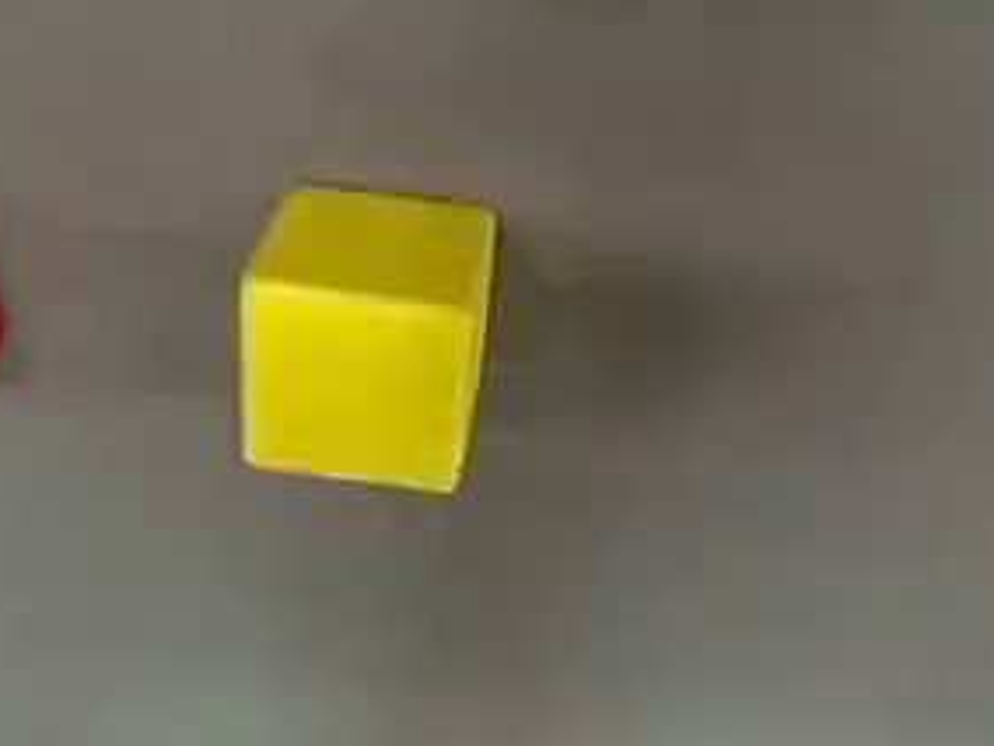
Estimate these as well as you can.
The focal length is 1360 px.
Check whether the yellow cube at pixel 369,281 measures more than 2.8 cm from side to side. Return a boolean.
True

